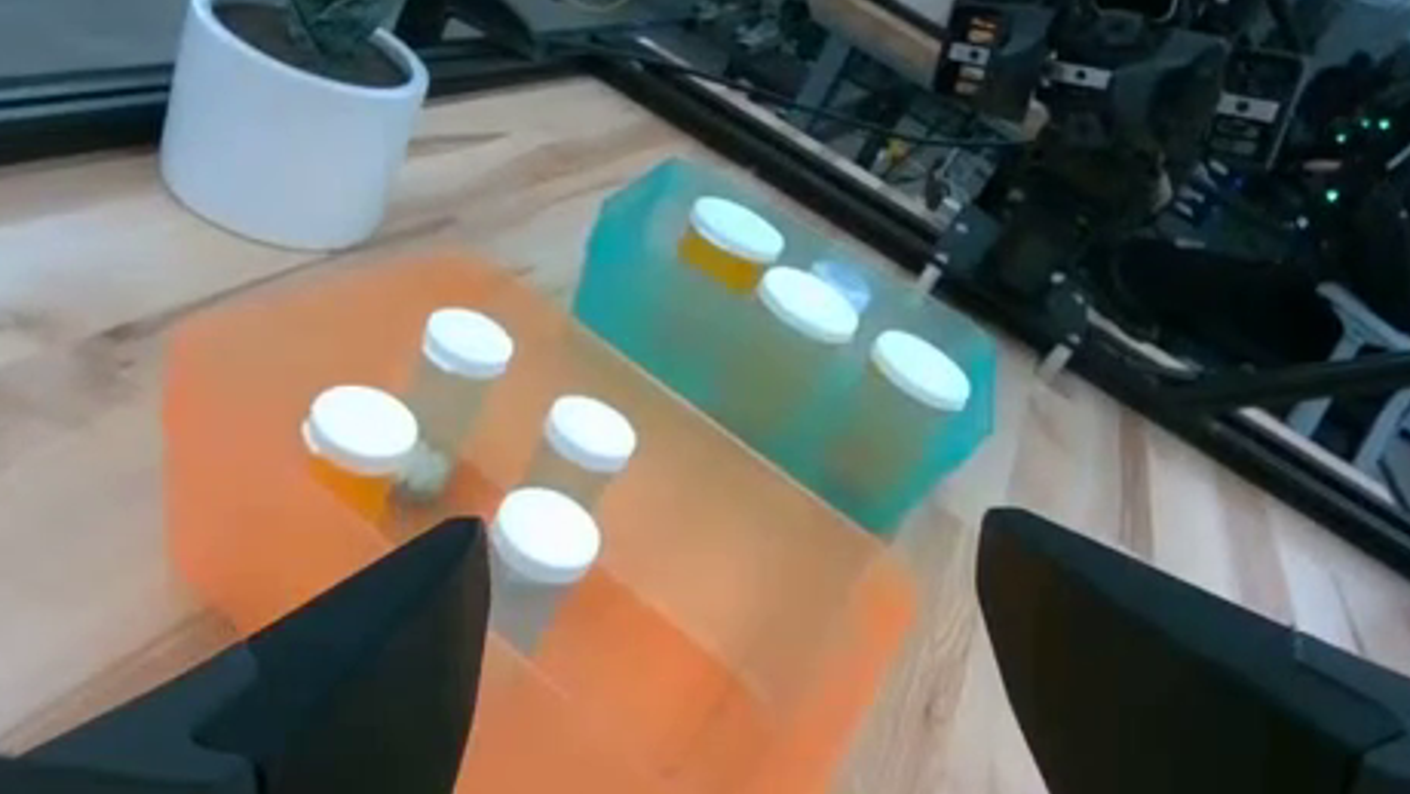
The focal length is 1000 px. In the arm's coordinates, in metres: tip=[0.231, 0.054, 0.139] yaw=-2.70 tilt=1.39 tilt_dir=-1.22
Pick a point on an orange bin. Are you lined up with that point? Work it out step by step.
Orange bin: at (666, 728)
Going straight down, the gripper lands: below the picture
Error right in the picture ≈ 0.071 m
Error up in the picture ≈ 0.116 m
Picture right, in the arm's axes = (cos(yaw), sin(yaw)) = (cos(-2.70), sin(-2.70)) = (-0.904, -0.427)
Picture up, in the arm's axes = (-sin(yaw), cos(yaw)) = (0.427, -0.904)
Move = error right · picture right + error up · picture up = 0.071 · (-0.904, -0.427) + 0.116 · (0.427, -0.904) = (-0.015, -0.135) m
Goal = tip + move = (0.231, 0.054) + (-0.015, -0.135) = (0.216, -0.081) m
Length of the move = √((-0.015)² + (-0.135)²) = 0.136 m
Lined up (within 0.02 m)? 0.136 ≥ 0.02, so no
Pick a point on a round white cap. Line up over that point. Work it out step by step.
Round white cap: at (544, 525)
Going straight down, the gripper lands: below the picture
Error right in the picture ≈ 0.006 m
Error up in the picture ≈ 0.106 m
Picture right, in the arm's axes = (cos(yaw), sin(yaw)) = (cos(-2.70), sin(-2.70)) = (-0.904, -0.427)
Picture up, in the arm's axes = (-sin(yaw), cos(yaw)) = (0.427, -0.904)
Move = error right · picture right + error up · picture up = 0.006 · (-0.904, -0.427) + 0.106 · (0.427, -0.904) = (0.040, -0.098) m
Goal = tip + move = (0.231, 0.054) + (0.040, -0.098) = (0.271, -0.044) m
Length of the move = √(0.040² + (-0.098)²) = 0.106 m
Lined up to begin with (within 0.02 m)? 0.106 ≥ 0.02, so no
